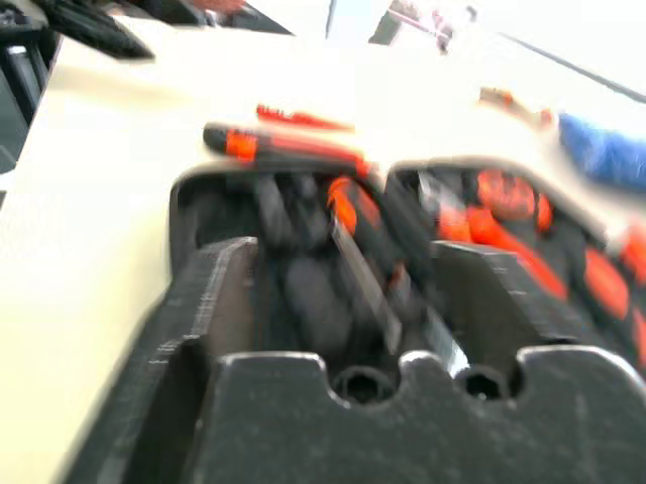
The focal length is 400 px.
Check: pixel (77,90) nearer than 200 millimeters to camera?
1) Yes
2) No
2
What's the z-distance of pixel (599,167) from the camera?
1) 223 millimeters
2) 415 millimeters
2
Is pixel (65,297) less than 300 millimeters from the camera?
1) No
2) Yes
2
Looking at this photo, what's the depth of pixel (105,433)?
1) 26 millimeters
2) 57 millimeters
2
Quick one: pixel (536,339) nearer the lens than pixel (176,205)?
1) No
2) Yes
2
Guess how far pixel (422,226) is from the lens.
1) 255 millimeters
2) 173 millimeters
1
